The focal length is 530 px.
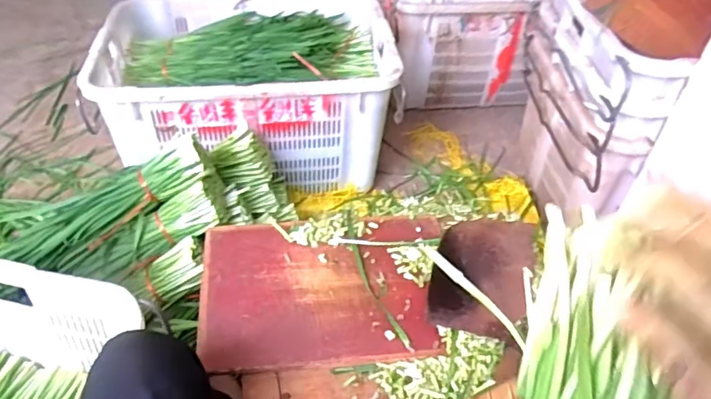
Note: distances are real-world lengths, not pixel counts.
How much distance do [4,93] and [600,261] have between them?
1.694 metres

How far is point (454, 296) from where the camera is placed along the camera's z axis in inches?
28.59

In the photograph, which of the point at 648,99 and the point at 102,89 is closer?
the point at 648,99

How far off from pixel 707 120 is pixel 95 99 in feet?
3.441

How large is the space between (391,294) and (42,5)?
168.4 centimetres

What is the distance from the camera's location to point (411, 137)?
4.719ft

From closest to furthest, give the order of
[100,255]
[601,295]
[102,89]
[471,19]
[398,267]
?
[601,295]
[398,267]
[100,255]
[102,89]
[471,19]

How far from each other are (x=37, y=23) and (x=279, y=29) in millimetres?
997

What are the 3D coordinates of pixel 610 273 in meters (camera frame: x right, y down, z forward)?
(0.129, 0.037, 0.272)

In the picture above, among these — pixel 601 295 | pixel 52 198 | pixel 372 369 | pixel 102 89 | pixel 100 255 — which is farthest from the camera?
pixel 52 198

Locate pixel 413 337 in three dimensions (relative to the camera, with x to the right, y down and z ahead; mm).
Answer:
(76, 183, 700)

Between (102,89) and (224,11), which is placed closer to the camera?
(102,89)

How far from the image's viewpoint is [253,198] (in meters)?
1.046

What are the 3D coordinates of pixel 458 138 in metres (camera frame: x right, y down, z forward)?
(0.276, -0.164, 1.426)

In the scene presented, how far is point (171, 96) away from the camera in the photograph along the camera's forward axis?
0.988 meters

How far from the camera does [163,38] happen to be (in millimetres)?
1264

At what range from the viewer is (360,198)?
1.264 m

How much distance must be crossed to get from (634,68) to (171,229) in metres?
0.811

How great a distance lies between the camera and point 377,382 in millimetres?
666

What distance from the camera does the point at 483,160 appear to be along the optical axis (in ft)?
4.531

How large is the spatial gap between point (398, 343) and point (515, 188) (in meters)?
0.655

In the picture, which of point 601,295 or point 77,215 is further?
point 77,215

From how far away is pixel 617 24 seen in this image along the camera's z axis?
34.95 inches
